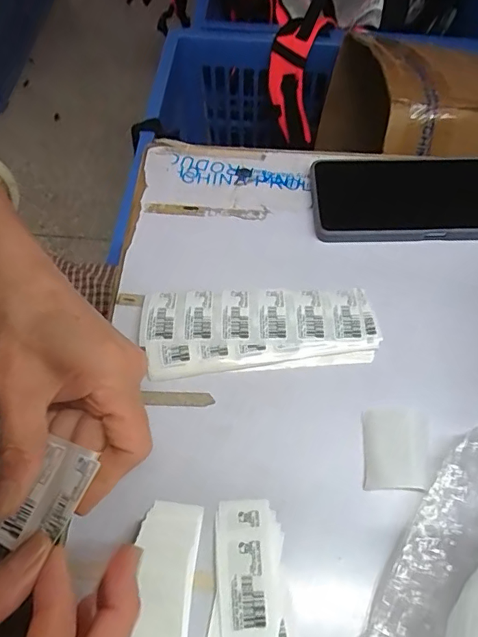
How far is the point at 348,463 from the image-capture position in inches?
11.57

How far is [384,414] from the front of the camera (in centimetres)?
30.8

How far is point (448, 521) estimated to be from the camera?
0.262 meters

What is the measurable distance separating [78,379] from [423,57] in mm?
721

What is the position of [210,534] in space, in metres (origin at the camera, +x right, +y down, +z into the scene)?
(-0.016, 0.125, 0.275)

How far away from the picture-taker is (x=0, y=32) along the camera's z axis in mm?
1785

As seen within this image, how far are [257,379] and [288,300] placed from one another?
0.201 ft

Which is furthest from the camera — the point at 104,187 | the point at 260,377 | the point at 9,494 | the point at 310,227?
the point at 104,187

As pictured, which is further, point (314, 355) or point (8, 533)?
point (314, 355)

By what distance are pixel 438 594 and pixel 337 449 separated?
0.093 meters

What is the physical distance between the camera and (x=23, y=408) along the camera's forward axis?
0.212 meters

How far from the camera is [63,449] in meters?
0.231

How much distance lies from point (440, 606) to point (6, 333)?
252 mm

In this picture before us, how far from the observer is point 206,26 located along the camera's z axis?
0.969 metres

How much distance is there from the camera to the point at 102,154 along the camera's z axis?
1437mm

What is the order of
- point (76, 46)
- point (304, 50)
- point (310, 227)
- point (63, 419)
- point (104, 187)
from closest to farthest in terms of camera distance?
point (63, 419) → point (310, 227) → point (304, 50) → point (104, 187) → point (76, 46)

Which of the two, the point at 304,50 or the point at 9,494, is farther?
the point at 304,50

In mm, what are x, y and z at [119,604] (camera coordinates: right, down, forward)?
(-48, 116, 193)

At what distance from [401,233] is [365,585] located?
0.244 m

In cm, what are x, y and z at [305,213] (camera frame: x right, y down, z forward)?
(5.4, -8.4, 38.7)

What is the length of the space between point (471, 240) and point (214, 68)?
80.3 centimetres

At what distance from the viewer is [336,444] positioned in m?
0.299

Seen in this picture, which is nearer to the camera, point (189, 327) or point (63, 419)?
point (63, 419)
